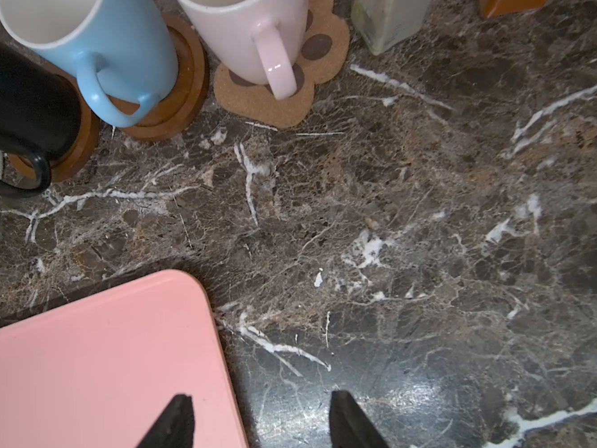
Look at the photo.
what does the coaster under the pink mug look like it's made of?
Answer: cork
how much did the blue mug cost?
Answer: i can't tell the blue mug's price from a photo.
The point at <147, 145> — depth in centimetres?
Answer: 27.4 centimetres
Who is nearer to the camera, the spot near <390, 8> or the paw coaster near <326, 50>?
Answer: the spot near <390, 8>
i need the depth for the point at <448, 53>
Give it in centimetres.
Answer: 25.4 centimetres
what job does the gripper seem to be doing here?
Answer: maybe moving mugs or coasters, but it isn't holding anything yet
